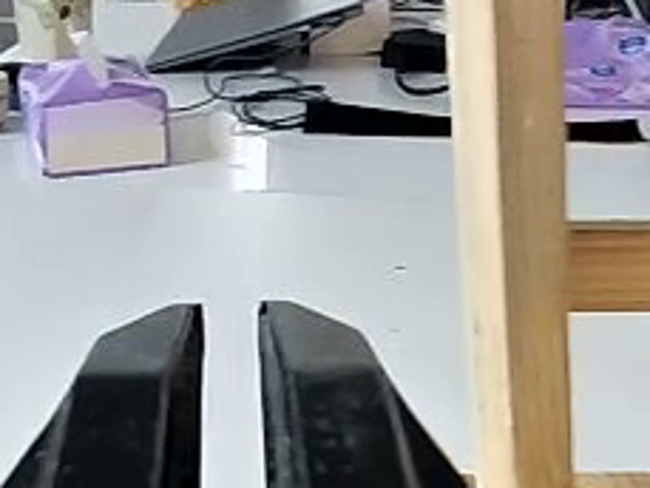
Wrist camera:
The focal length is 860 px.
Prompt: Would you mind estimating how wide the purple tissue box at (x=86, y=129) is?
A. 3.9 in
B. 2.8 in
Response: B. 2.8 in

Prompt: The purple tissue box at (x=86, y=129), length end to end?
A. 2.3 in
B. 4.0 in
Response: B. 4.0 in

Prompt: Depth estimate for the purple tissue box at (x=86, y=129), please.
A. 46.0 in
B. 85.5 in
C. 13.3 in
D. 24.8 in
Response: D. 24.8 in

